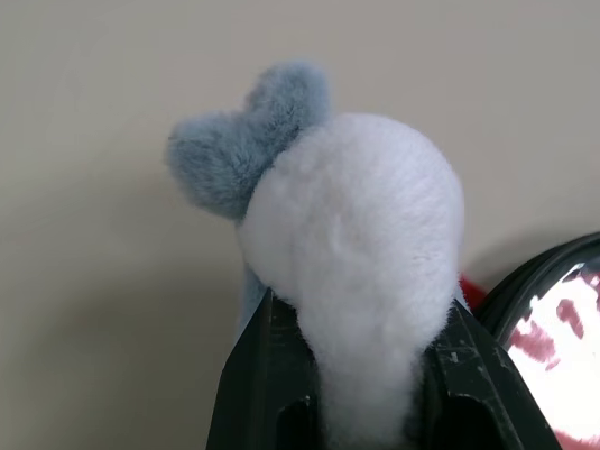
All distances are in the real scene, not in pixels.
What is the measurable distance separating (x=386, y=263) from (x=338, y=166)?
0.059ft

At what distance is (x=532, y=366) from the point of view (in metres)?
0.142

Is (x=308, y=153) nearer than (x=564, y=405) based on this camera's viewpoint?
Yes

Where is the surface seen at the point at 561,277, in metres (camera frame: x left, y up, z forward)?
(-0.093, -0.019, 0.155)

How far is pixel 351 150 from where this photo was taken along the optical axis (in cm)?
7.1

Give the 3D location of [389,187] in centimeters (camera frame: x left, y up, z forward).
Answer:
(-1.3, 0.5, 6.6)

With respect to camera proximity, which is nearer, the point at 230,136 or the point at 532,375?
the point at 230,136

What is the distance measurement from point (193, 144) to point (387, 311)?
50 mm

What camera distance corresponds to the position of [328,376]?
63 millimetres

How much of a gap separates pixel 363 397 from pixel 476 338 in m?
0.019

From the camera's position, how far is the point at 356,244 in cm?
6.3

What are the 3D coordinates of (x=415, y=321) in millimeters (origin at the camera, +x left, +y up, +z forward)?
(-16, -13, 61)

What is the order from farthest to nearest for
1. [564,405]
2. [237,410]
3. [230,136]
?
1. [564,405]
2. [230,136]
3. [237,410]

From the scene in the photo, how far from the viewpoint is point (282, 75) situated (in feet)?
0.277

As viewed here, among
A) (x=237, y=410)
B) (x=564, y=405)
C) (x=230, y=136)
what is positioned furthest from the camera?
(x=564, y=405)

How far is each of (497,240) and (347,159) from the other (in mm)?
123

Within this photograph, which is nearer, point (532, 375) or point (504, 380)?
point (504, 380)

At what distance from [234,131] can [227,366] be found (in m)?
0.044

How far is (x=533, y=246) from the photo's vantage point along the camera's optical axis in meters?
0.172

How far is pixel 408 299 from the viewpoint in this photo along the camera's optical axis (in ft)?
0.201

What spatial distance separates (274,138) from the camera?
3.35 inches

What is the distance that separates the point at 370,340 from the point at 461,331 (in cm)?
1.6

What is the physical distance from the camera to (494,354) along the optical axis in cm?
6.4
